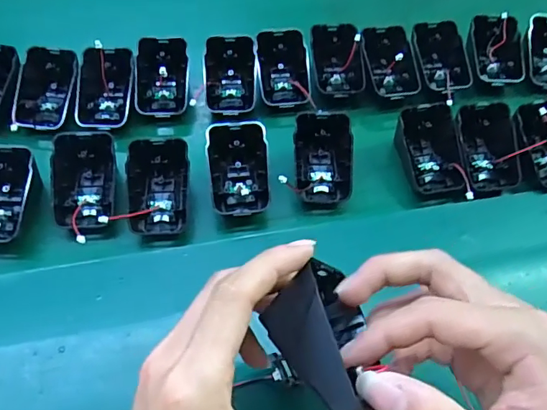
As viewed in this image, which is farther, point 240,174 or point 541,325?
point 240,174

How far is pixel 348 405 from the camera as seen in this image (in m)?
0.195

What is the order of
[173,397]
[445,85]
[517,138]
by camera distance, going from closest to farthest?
[173,397] → [517,138] → [445,85]

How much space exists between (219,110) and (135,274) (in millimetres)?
166

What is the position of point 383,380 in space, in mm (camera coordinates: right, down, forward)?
(44, 70, 196)

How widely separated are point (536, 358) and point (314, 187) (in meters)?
0.219

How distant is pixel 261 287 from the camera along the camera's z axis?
0.204 metres

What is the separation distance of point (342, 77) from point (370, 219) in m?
0.144

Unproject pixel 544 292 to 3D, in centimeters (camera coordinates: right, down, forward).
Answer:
(19.0, 6.1, 34.3)

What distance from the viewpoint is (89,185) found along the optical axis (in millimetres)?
373

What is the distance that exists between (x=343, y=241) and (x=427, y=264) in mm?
147

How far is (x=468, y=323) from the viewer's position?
0.204m

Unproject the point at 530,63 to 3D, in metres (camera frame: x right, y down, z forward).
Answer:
(0.244, -0.135, 0.467)

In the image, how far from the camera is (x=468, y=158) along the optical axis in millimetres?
399

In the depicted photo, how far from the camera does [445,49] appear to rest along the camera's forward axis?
46.3 centimetres

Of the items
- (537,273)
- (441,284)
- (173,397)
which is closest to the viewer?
(173,397)

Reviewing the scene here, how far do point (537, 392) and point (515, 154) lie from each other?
24.2 centimetres

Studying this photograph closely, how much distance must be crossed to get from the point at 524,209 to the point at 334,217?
145 millimetres

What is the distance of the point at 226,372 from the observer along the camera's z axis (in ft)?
0.614

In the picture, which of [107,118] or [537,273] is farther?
[107,118]

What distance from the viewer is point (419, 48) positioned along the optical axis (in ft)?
1.486

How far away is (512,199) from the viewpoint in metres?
0.383
